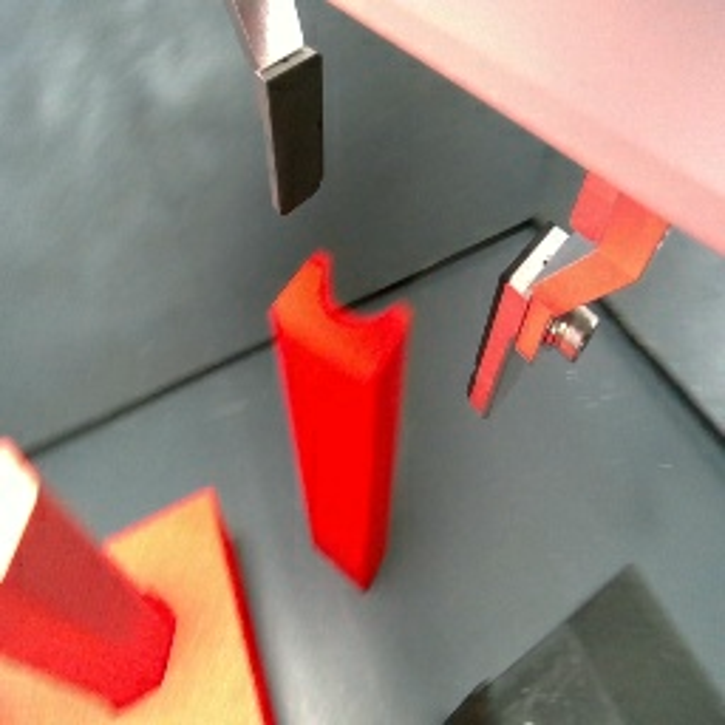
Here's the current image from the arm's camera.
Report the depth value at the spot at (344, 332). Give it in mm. 136 mm.
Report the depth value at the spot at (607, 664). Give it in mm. 216 mm.
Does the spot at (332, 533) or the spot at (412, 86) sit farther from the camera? The spot at (412, 86).
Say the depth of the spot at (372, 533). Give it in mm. 201 mm.
